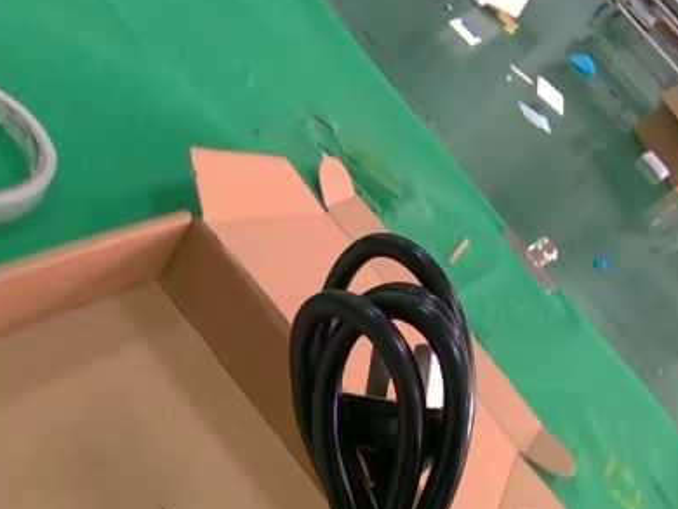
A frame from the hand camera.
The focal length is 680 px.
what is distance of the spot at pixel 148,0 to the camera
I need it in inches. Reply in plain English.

In this image, the depth of the spot at pixel 148,0 is roughly 22.2 inches.

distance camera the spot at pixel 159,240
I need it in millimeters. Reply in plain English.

The distance between the lens and the spot at pixel 159,240 is 355 millimeters.

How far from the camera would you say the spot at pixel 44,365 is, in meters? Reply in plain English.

The spot at pixel 44,365 lies at roughly 0.318 meters from the camera.

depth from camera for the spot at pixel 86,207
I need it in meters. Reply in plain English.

The estimated depth of the spot at pixel 86,207 from the camera is 0.393 meters.

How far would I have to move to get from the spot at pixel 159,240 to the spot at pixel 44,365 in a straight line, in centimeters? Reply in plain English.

Between the spot at pixel 159,240 and the spot at pixel 44,365, the distance is 8.4 centimeters.

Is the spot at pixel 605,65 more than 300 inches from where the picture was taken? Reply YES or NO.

NO

